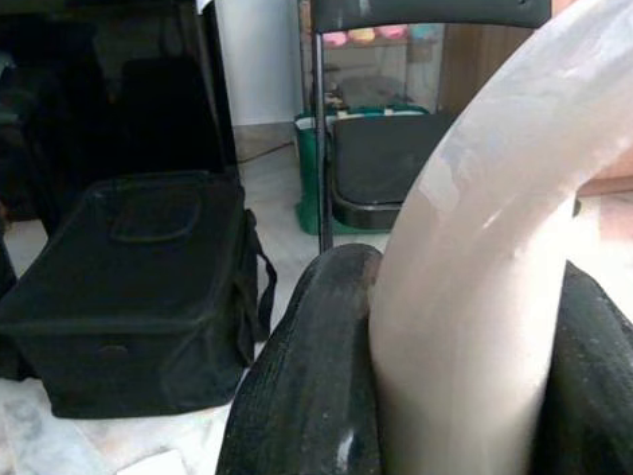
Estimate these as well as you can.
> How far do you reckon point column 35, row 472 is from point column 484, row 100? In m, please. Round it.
1.03 m.
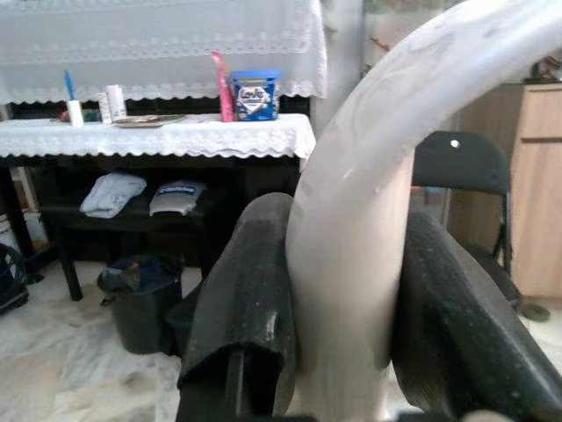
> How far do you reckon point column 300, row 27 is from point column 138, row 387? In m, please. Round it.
1.29 m.
